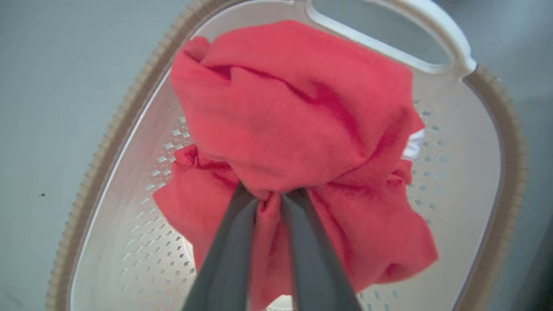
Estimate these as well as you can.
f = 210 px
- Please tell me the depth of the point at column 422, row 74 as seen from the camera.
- That's 14.1 centimetres.
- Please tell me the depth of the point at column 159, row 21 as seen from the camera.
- That's 29.0 centimetres.
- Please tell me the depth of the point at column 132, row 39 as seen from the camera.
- That's 29.1 centimetres.
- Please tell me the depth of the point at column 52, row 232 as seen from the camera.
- That's 28.8 centimetres.
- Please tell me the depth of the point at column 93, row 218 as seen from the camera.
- That's 14.5 centimetres.
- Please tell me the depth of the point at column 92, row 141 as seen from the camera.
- That's 29.0 centimetres.
